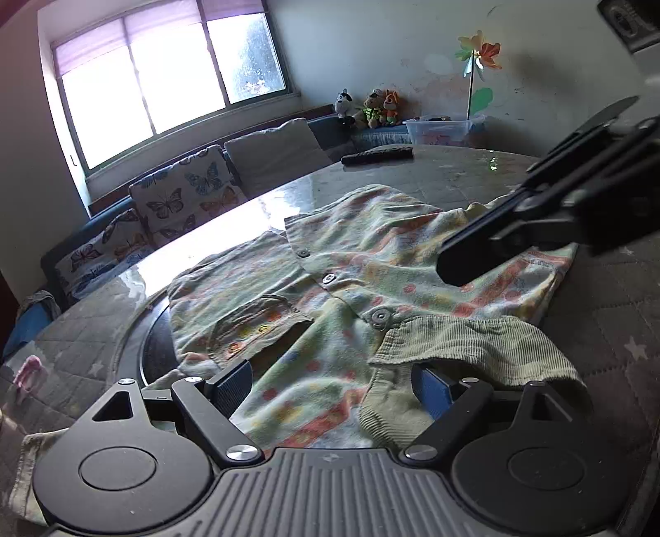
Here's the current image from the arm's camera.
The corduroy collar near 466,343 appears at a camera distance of 148 mm.
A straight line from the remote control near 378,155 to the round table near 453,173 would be 214 mm long.
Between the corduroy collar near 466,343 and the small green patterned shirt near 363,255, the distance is 154 mm.
